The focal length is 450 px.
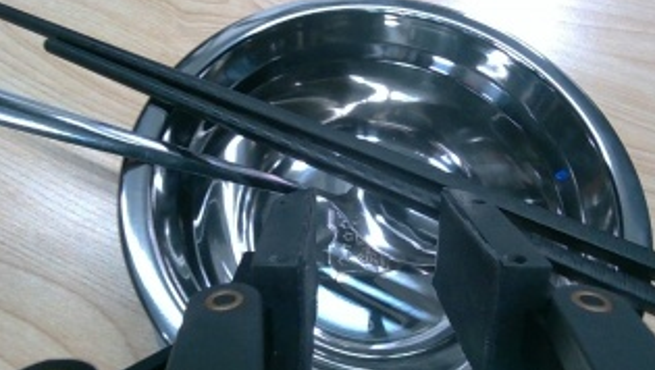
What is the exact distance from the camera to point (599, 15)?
0.786 feet

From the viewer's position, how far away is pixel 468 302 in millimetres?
80

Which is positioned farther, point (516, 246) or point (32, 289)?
point (32, 289)

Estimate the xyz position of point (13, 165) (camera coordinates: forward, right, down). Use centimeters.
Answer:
(17.0, -11.6, -0.7)

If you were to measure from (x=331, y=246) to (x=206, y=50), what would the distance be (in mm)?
72

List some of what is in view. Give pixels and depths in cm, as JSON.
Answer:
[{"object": "slim metal rod", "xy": [34, 113], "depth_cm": 10.1}, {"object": "shiny steel bowl", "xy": [522, 109], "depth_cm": 14.8}]

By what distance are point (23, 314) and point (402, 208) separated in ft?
0.41

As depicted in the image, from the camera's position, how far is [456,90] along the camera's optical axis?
15.9 cm

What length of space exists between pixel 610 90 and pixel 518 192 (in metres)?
0.10

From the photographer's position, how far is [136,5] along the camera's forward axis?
0.721 ft

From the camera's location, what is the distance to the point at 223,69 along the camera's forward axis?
0.14 metres

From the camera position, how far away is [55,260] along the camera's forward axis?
5.96 inches

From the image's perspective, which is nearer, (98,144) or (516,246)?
(516,246)

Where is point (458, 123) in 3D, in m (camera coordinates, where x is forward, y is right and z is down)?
(0.161, 0.047, -0.022)

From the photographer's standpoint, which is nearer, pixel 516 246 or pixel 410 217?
pixel 516 246

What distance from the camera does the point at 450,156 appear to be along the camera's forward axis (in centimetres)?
16.3

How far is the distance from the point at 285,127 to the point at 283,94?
0.06 m

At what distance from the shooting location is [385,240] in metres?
0.15
